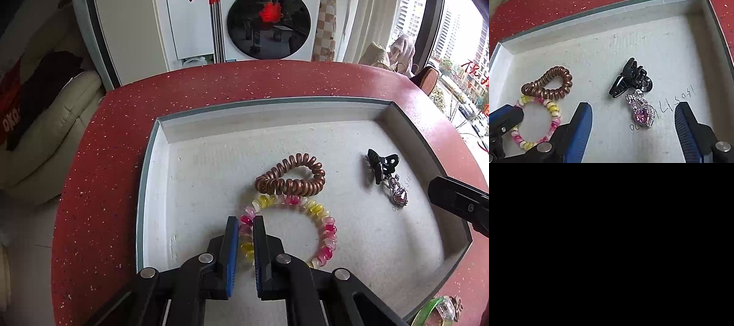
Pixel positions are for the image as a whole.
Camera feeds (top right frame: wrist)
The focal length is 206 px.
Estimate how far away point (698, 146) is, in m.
0.078
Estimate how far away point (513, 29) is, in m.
0.340
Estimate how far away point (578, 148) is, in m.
0.088
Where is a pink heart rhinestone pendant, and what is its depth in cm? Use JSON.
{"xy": [642, 111], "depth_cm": 16.5}
